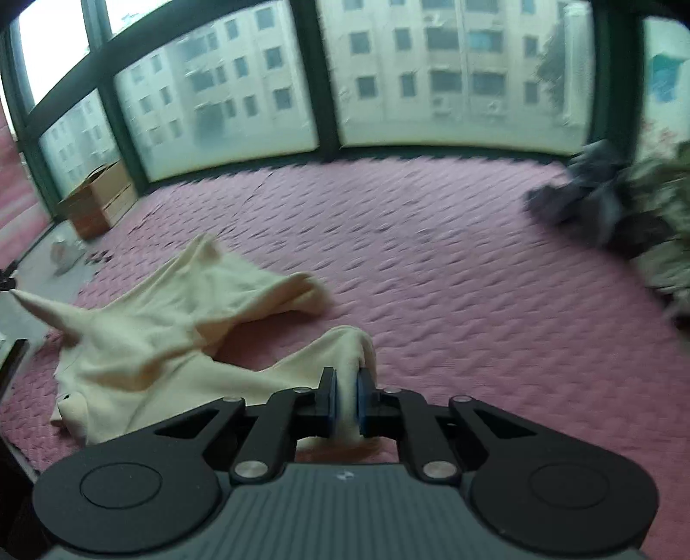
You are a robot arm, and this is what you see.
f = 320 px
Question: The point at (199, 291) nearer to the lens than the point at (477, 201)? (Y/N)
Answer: Y

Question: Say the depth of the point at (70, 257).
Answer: Estimated at 22.1 inches.

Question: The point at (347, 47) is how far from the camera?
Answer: Estimated at 19.4 inches.

